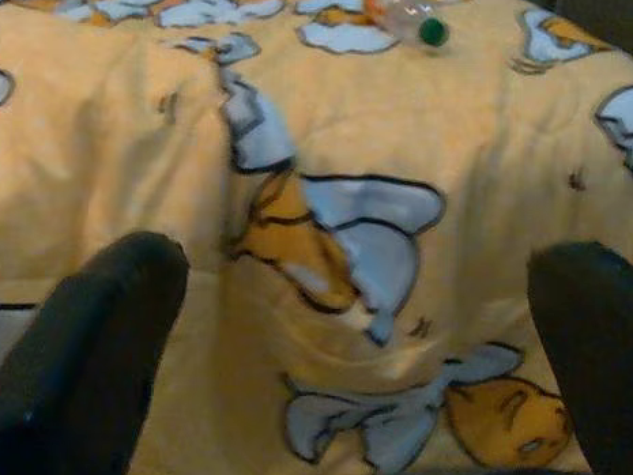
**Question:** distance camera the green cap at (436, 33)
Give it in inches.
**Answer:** Approximately 20.9 inches.

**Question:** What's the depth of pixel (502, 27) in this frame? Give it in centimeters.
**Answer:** Approximately 60.6 centimeters.

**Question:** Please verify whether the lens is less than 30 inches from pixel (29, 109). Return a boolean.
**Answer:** True

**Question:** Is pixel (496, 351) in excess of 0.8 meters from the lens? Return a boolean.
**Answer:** False

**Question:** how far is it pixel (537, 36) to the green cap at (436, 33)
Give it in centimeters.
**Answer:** Approximately 13.3 centimeters.

